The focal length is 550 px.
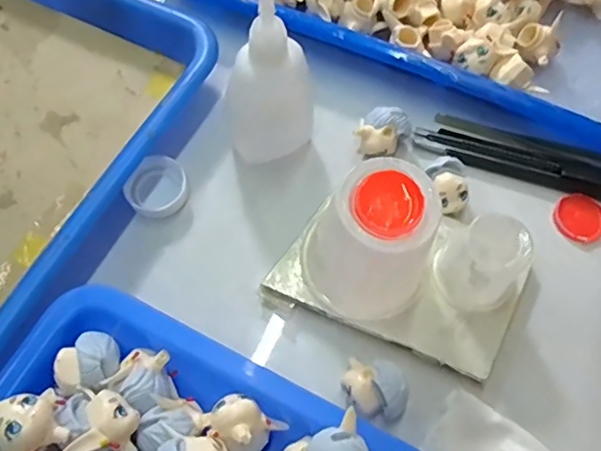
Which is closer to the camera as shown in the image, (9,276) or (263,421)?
(263,421)

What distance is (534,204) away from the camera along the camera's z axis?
0.285 meters

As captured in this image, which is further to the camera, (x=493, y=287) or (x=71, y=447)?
(x=493, y=287)

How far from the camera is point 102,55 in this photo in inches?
12.14

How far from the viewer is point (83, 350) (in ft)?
0.708

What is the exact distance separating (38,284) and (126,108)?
114mm

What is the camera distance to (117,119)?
0.962ft

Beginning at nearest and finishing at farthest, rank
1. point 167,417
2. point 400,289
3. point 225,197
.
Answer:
point 167,417
point 400,289
point 225,197

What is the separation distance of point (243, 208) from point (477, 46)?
0.483ft

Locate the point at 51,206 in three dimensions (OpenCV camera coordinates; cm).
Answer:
(-12.3, -0.9, 27.1)

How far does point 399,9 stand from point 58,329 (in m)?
0.236

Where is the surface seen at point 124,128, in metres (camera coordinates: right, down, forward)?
(-0.094, -0.052, 0.291)

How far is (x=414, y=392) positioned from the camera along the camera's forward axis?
0.243 metres

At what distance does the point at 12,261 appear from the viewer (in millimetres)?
255

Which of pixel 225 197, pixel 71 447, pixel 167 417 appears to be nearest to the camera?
pixel 71 447

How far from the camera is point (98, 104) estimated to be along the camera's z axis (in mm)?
297

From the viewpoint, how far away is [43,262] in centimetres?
22.9

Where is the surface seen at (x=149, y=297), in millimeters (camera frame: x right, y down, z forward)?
(-70, 34, 254)

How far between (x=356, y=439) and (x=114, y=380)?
3.79 inches

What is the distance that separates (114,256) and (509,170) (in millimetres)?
206

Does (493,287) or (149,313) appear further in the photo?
(493,287)

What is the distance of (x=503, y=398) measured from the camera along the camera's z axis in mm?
241

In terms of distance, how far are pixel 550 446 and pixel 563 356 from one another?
42mm
